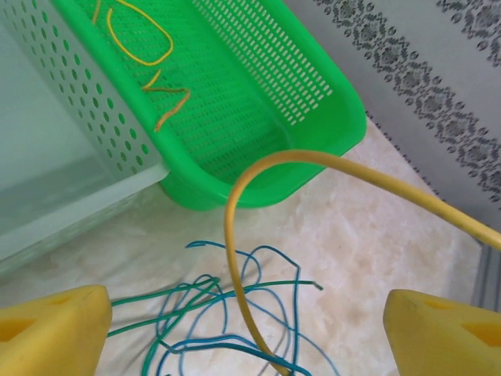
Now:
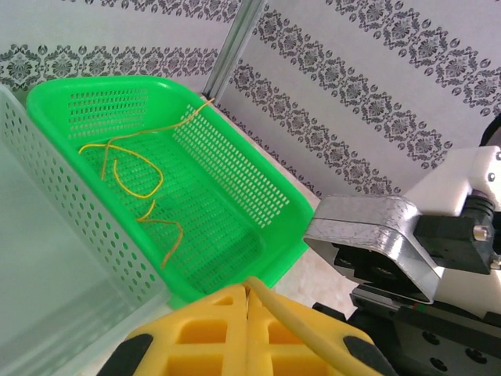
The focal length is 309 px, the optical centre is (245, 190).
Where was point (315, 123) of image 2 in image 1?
[370, 10]
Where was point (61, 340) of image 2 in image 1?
[25, 216]
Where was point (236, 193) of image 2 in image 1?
[264, 79]
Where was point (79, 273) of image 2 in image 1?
[54, 141]
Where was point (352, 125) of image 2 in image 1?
[420, 14]
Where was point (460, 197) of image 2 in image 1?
moved
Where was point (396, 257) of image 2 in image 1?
out of view
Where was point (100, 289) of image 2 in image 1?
[81, 164]
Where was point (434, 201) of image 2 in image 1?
moved
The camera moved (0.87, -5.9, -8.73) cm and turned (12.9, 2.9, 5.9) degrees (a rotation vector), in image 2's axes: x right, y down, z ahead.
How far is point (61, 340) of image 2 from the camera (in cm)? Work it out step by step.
Match in image 1: (25, 216)
Lens distortion: small
Without the rotation = (25, 216) rotated by (-12.9, -2.9, -5.9) degrees = (-5, 317)
Parallax in x = -5 - 61 = -66 px
Pixels from centre = -5 - 245 = -250 px
Depth = (focal length · move right - pixels from centre · move ahead) / parallax = (309 · 0.87 - (-250) · (-8.73)) / (-66) = (268.83 - 2182.5) / (-66) = -1913.67 / (-66) = 29.0 cm
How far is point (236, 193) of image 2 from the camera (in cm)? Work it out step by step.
Match in image 1: (264, 79)
Lens distortion: small
Without the rotation = (264, 79) rotated by (-12.9, -2.9, -5.9) degrees = (240, 152)
Parallax in y = 152 - 193 = -41 px
Pixels from centre = 152 - 190 = -38 px
Depth = (focal length · move down - pixels from centre · move ahead) / parallax = (309 · (-5.9) - (-38) · (-8.73)) / (-41) = (-1823.1 - 331.74) / (-41) = -2154.84 / (-41) = 52.6 cm
